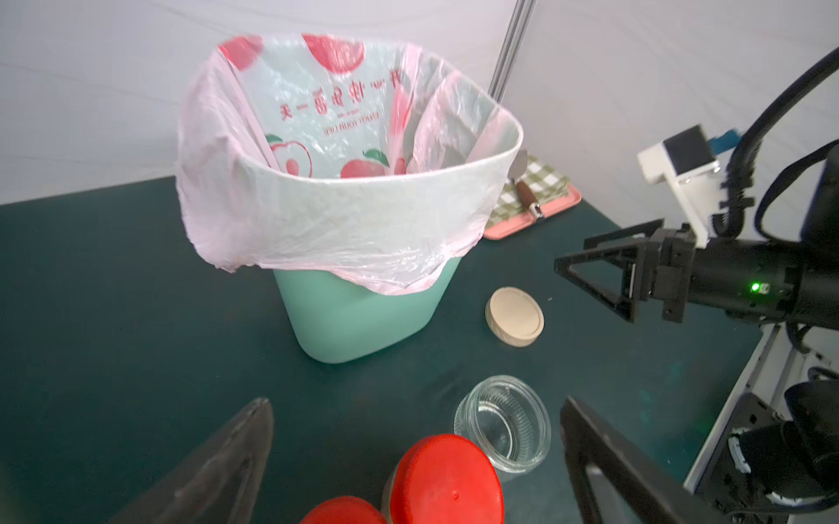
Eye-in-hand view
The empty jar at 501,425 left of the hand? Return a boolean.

False

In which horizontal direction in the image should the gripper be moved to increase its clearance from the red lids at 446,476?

Left

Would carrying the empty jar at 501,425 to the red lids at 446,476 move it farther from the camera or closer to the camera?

Closer

